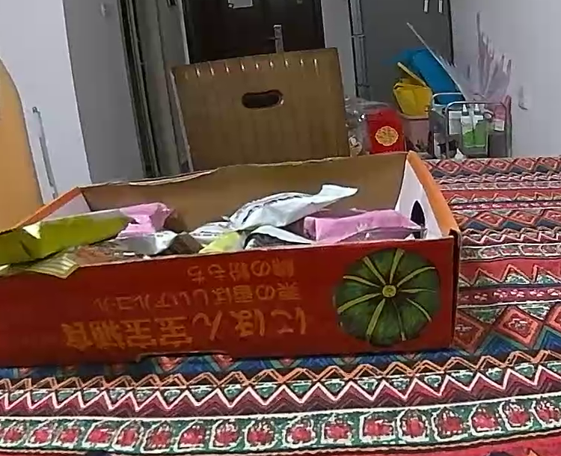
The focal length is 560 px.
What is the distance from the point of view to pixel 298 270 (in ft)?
0.960

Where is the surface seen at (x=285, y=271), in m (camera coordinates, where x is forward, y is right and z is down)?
(0.293, 0.003, 0.023)

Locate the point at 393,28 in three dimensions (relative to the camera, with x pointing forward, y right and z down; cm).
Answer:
(292.6, 61.0, -112.8)

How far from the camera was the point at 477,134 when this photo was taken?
1.912 metres

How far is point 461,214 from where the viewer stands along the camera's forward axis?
53.1cm

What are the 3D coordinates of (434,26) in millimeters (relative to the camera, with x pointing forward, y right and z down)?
(2901, 834, -1154)

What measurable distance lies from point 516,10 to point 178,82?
1.270m

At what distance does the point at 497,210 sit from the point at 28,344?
442 mm

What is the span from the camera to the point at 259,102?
1289 millimetres

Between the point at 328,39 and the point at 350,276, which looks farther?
the point at 328,39

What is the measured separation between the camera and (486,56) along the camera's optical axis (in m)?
2.237

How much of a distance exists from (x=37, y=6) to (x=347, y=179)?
272.4cm

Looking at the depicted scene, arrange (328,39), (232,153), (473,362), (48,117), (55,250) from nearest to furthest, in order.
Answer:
(473,362) < (55,250) < (232,153) < (48,117) < (328,39)

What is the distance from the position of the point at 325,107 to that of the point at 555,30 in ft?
2.574

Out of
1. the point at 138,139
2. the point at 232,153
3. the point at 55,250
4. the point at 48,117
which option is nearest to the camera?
the point at 55,250

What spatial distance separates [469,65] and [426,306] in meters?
2.551

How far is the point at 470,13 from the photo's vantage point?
2.407 metres

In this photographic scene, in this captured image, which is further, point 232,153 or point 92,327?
point 232,153

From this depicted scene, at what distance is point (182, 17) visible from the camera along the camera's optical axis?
4662 millimetres

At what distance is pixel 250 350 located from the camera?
1.036 ft

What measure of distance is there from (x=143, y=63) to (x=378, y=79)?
5.908ft

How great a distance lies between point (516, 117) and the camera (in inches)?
75.25
